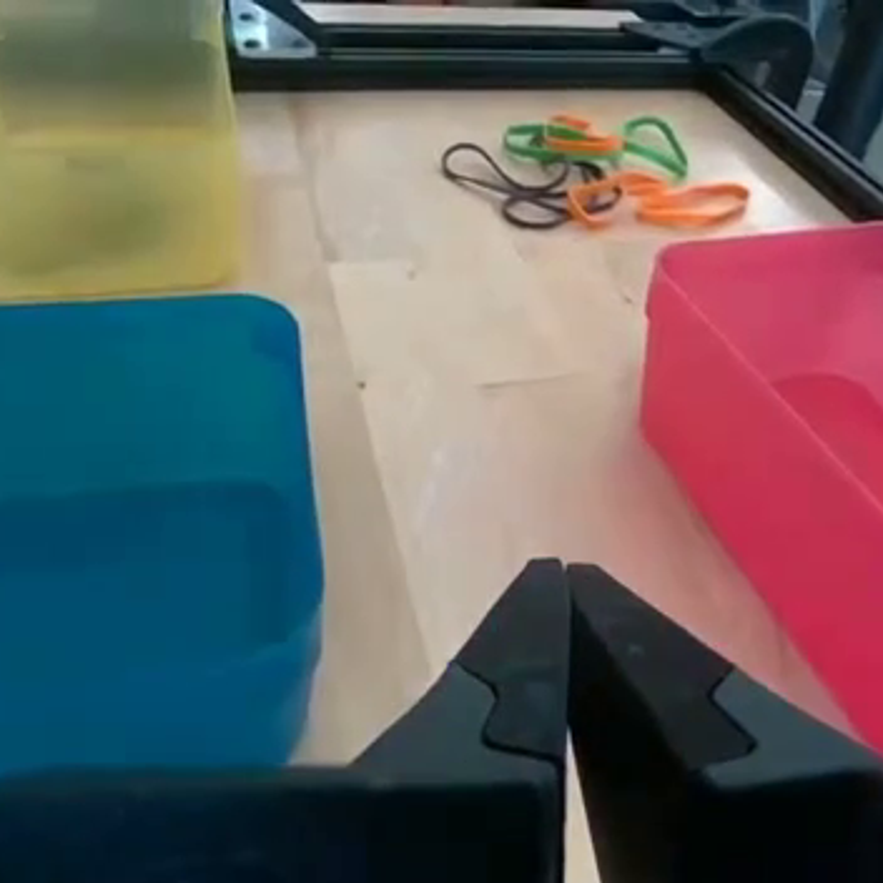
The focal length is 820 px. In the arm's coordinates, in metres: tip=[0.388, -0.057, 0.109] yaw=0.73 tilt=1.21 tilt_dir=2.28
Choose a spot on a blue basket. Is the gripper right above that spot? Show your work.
Blue basket: at (3, 580)
Where the gripper would land: below the picture
Offset right in the picture ≈ -0.148 m
Offset up in the picture ≈ 0.085 m
Picture right, in the arm's axes = (cos(yaw), sin(yaw)) = (cos(0.73), sin(0.73)) = (0.745, 0.667)
Picture up, in the arm's axes = (-sin(yaw), cos(yaw)) = (-0.667, 0.745)
Move = offset right * picture right + offset up * picture up = -0.148 * (0.745, 0.667) + 0.085 * (-0.667, 0.745) = (-0.167, -0.035) m
Target = tip + move = (0.388, -0.057) + (-0.167, -0.035) = (0.221, -0.092) m
Length of the move = sqrt((-0.167)^2 + (-0.035)^2) = 0.171 m
Lined up (within 0.02 m)? 0.171 >= 0.02, so no
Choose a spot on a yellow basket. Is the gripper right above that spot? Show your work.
Yellow basket: at (61, 121)
Where the gripper would land: below the picture
Offset right in the picture ≈ -0.236 m
Offset up in the picture ≈ 0.369 m
Picture right, in the arm's axes = (cos(yaw), sin(yaw)) = (cos(0.73), sin(0.73)) = (0.745, 0.667)
Picture up, in the arm's axes = (-sin(yaw), cos(yaw)) = (-0.667, 0.745)
Move = offset right * picture right + offset up * picture up = -0.236 * (0.745, 0.667) + 0.369 * (-0.667, 0.745) = (-0.422, 0.117) m
Target = tip + move = (0.388, -0.057) + (-0.422, 0.117) = (-0.034, 0.060) m
Length of the move = sqrt((-0.422)^2 + 0.117^2) = 0.438 m
Lined up (within 0.02 m)? 0.438 >= 0.02, so no
